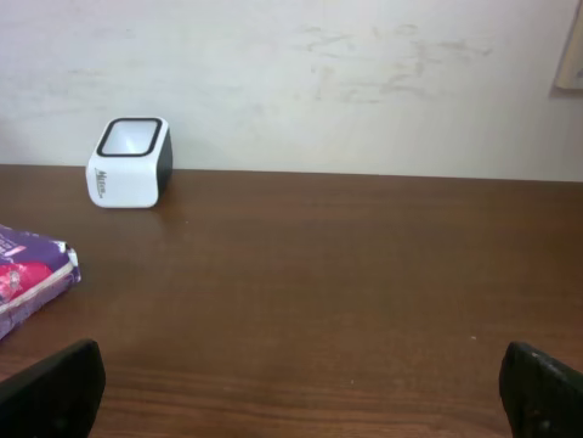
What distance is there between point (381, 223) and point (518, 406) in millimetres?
413

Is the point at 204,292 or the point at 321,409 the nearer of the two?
the point at 321,409

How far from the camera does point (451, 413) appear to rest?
0.882 feet

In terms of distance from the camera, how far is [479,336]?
0.330m

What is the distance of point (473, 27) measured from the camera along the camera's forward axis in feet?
1.668

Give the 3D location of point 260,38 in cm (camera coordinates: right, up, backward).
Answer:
(-4.2, 24.6, -53.5)

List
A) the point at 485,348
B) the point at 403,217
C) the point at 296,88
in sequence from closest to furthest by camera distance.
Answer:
1. the point at 485,348
2. the point at 403,217
3. the point at 296,88

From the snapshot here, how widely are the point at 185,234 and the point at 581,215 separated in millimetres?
515

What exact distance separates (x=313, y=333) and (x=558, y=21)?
19.90 inches

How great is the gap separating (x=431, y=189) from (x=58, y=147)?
592mm

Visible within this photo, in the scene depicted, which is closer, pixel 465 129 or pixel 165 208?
pixel 165 208

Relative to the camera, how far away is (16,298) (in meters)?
0.308

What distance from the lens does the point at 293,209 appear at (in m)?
0.525

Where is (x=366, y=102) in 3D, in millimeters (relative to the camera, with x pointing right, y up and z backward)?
(108, 168, -568)

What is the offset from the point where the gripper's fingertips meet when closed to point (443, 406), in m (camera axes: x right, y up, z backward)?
(0.105, -0.097, -0.177)

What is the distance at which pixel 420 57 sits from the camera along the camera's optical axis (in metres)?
0.532

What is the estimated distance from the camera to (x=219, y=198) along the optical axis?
0.553m

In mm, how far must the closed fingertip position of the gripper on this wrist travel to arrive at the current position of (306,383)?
213

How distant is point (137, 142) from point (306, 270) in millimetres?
296

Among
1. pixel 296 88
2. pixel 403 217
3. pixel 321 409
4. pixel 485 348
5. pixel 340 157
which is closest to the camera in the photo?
pixel 321 409

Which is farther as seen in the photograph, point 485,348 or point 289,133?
point 289,133

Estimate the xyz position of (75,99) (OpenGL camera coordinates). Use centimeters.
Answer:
(-32.5, 18.1, -59.5)

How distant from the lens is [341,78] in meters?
0.554

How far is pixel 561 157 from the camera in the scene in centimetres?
58.8

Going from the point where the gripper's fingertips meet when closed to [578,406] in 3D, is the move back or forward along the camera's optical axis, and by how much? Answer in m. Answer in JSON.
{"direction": "back", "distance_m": 0.027}

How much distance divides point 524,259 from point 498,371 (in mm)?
176

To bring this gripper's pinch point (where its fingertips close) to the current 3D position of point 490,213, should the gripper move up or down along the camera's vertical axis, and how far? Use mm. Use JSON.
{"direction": "up", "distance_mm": 42}
